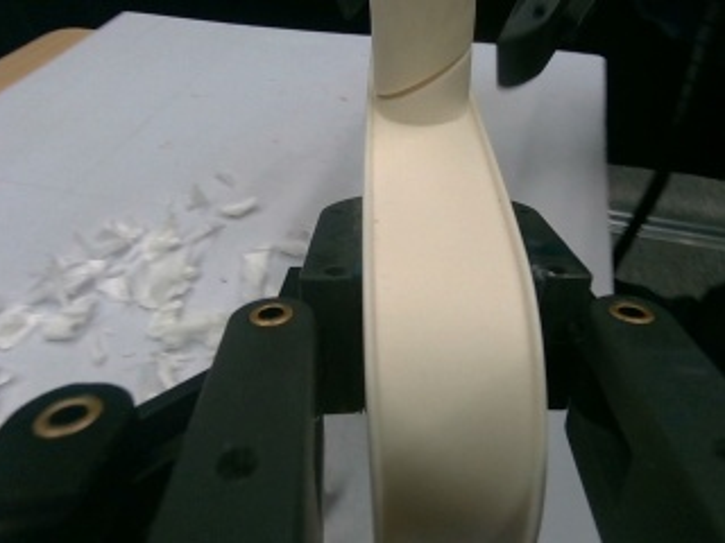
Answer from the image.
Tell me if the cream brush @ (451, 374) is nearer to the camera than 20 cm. Yes.
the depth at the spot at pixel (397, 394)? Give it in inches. About 2.7 in.
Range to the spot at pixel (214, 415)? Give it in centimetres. About 5.9 cm.
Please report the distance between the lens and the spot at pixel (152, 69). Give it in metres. About 0.462 m.
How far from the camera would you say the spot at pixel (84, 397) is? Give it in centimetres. About 6.6 cm.
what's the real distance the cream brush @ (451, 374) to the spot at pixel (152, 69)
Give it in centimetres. About 48.6 cm.
